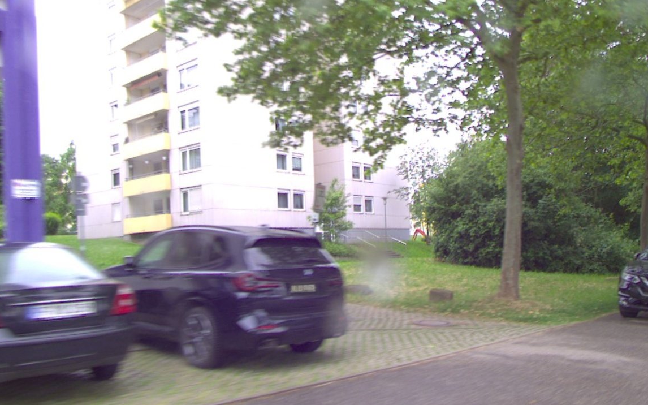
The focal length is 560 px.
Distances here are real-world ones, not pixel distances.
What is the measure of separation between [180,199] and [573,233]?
2350 cm

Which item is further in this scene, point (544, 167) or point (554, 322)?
point (544, 167)

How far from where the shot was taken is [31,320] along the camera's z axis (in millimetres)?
4613

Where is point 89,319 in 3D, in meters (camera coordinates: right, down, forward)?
(-2.10, 1.01, 4.89)

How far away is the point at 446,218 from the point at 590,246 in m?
6.16

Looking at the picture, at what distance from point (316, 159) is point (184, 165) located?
13.3 metres

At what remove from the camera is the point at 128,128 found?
41.0 metres

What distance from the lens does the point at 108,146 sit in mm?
44886

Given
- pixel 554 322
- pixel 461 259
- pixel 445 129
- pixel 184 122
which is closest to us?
pixel 554 322

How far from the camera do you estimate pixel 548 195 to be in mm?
23830

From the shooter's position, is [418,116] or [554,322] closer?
[554,322]

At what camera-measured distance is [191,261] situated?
6.91 metres

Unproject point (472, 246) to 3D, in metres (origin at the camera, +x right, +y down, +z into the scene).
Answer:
(6.61, 1.92, 25.25)

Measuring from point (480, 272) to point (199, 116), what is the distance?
2187cm

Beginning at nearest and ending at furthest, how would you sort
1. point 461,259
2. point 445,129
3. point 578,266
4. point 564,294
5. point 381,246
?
point 564,294, point 445,129, point 578,266, point 461,259, point 381,246

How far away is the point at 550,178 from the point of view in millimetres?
24734

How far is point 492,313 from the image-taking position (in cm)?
1092

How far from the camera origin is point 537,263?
24493 millimetres

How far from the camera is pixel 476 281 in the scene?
17208mm

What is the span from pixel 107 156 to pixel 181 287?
41456 millimetres

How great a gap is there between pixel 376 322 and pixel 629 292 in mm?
4677

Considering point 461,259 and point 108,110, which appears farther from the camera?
point 108,110

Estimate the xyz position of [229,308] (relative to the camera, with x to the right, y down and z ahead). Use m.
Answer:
(-1.04, 1.13, 6.11)
